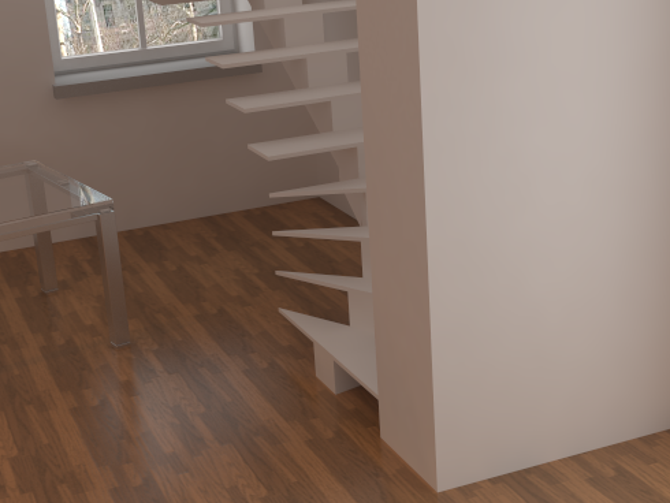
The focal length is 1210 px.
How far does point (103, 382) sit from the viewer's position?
559 cm

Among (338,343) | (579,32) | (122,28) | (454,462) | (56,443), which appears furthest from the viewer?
(122,28)

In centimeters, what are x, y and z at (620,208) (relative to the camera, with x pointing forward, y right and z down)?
(443, 104, -16)

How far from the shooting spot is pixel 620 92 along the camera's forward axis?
14.1 ft

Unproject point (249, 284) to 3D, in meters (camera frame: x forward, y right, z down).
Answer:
(6.72, -0.47, 0.19)

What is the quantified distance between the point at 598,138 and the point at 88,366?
273cm

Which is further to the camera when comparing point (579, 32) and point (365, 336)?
point (365, 336)

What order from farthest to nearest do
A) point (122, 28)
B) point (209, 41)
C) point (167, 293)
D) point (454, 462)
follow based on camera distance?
point (122, 28) > point (209, 41) > point (167, 293) > point (454, 462)

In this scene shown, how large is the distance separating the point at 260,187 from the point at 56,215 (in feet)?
8.71

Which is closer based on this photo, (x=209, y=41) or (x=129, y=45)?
(x=209, y=41)

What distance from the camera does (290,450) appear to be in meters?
4.84

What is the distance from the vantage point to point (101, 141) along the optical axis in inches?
301

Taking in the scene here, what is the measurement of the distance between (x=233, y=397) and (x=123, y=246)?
244 centimetres

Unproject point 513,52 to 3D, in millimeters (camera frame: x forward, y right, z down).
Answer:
(4086, 602, -672)

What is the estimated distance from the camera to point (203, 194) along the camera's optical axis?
315 inches

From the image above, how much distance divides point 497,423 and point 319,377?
3.93 feet

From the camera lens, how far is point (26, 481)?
473 centimetres

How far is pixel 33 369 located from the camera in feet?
19.0

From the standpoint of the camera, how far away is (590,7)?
4.15m

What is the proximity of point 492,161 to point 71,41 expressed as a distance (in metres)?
6.06

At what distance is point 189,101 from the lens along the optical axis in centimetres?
779

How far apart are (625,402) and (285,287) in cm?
243

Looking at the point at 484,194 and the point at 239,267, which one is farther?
the point at 239,267
